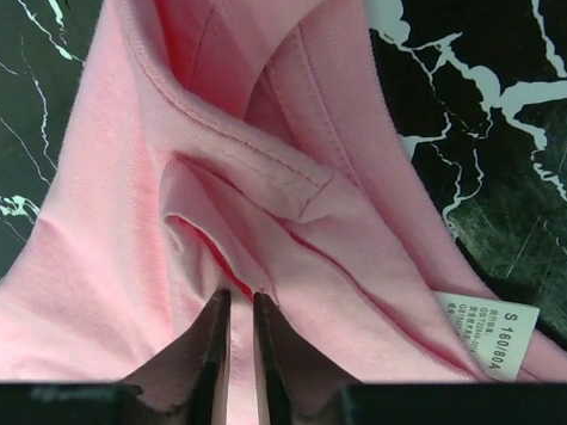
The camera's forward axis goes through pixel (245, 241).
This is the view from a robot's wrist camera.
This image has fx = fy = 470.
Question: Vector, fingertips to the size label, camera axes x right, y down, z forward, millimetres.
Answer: (71, 4, -20)

